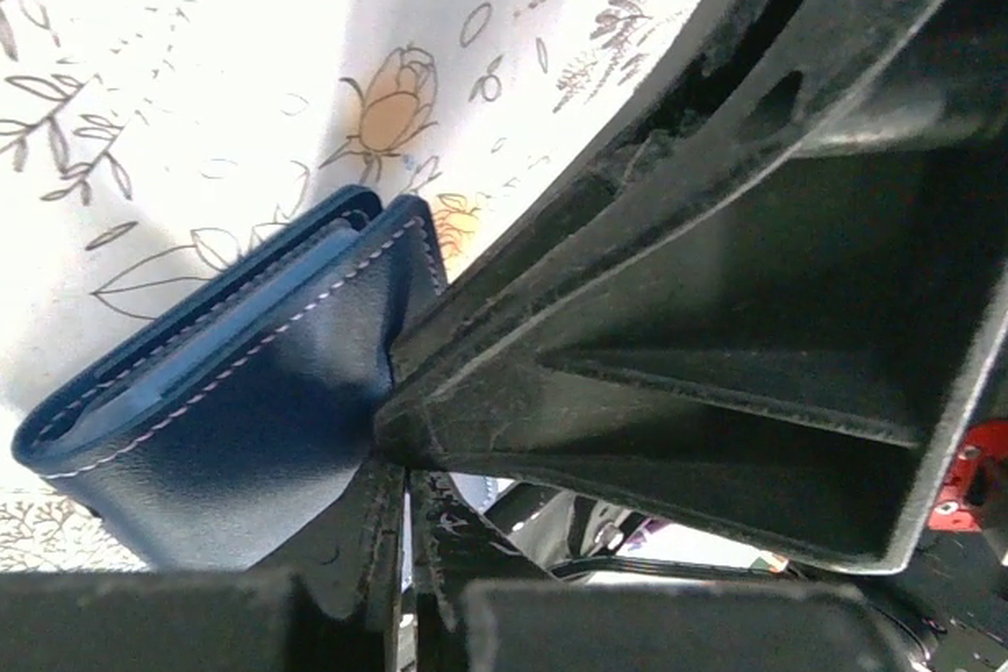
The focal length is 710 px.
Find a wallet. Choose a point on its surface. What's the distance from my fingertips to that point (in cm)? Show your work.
Where the fingertips would meet: at (404, 455), depth ≈ 14.9 cm
Wallet: at (200, 436), depth ≈ 11.3 cm
Ahead = object depth − fingertip depth = 11.3 − 14.9 = -3.6 cm
Right of the fingertips ≈ -3.2 cm
Down from the fingertips ≈ -0.7 cm
Total distance = √(ahead² + right² + down²) = √((-3.6)² + (-3.2)² + (-0.7)²) = 4.9 cm
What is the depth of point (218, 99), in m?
0.102
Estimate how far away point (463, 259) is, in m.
0.162
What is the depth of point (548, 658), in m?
0.031
